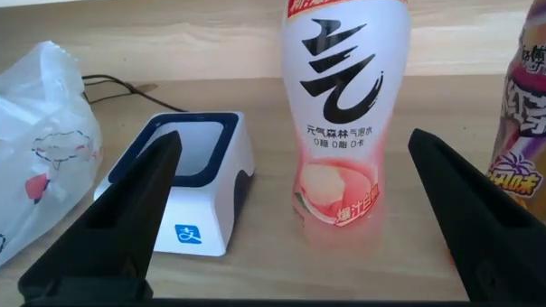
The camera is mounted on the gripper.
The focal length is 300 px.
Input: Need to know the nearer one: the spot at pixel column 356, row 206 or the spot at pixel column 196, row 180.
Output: spot at pixel column 356, row 206
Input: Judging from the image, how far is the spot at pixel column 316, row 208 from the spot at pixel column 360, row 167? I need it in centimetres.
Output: 4.1
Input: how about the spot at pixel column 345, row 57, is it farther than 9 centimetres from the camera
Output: yes
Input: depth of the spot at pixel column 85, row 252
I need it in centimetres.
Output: 6.8
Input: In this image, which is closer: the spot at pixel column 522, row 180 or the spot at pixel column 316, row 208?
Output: spot at pixel column 522, row 180
